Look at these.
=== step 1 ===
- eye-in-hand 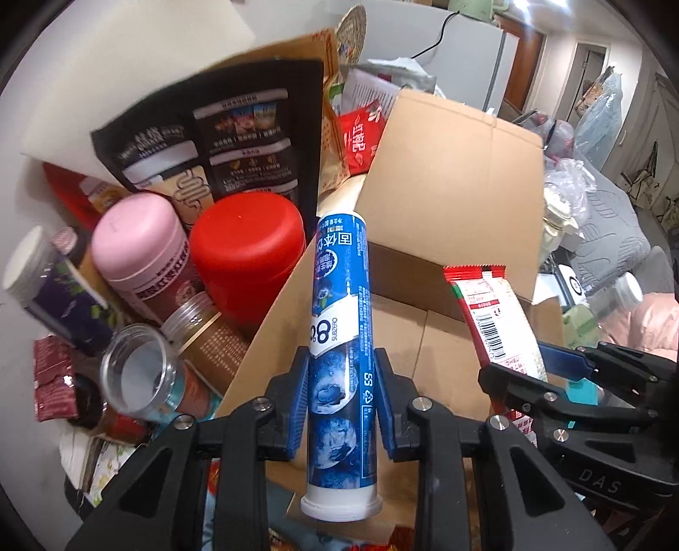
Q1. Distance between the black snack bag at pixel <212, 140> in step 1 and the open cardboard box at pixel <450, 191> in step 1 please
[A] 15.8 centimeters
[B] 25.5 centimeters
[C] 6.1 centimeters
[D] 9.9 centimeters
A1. B

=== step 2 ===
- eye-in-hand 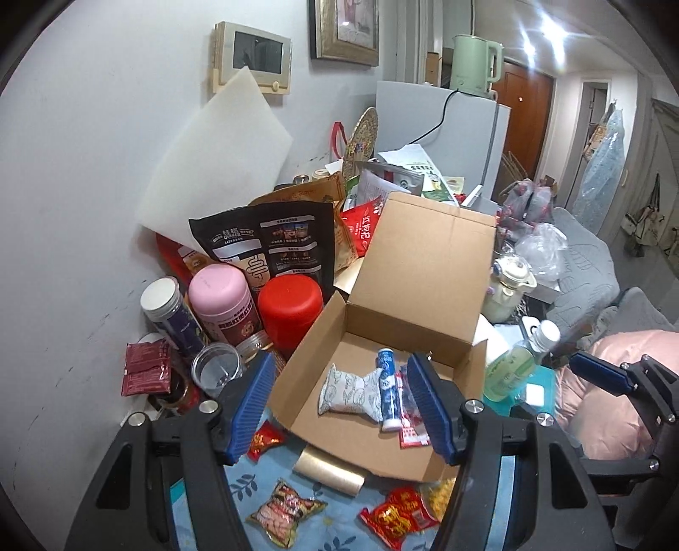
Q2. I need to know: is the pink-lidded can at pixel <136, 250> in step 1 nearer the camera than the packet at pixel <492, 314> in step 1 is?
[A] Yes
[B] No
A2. B

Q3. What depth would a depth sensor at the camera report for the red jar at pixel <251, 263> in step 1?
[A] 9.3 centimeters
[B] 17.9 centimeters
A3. B

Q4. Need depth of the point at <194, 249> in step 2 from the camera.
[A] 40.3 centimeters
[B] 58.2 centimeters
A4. A

